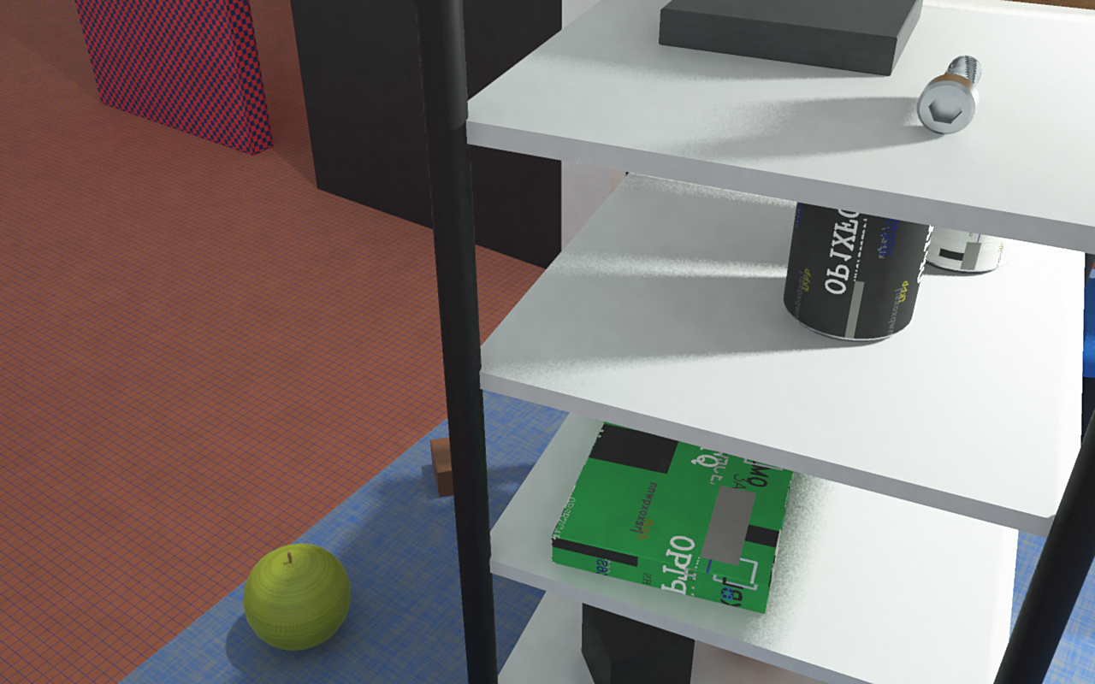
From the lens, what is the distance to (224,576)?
1.690 meters

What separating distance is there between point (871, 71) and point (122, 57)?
3.123 metres

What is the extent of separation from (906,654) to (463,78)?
1.307 ft

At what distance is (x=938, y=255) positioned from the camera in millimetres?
646

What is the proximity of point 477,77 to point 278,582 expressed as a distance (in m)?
1.757

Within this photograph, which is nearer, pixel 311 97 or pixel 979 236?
pixel 979 236

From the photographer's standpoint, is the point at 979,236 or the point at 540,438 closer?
the point at 979,236

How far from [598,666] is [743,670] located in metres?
0.111

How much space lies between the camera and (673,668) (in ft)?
2.333

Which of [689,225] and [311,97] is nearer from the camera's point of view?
[689,225]

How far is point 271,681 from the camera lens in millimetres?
762

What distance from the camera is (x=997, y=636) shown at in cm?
59.7

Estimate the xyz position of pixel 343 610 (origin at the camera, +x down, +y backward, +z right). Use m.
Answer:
(0.199, -0.771, -0.151)

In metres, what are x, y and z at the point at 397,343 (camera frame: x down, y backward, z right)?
(0.003, -2.239, -0.323)

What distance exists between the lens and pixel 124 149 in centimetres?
308.8

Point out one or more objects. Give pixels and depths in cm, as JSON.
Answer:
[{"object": "block", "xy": [633, 651], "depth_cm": 69.5}]

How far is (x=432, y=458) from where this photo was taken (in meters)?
0.943

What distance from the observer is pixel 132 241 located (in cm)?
262.0
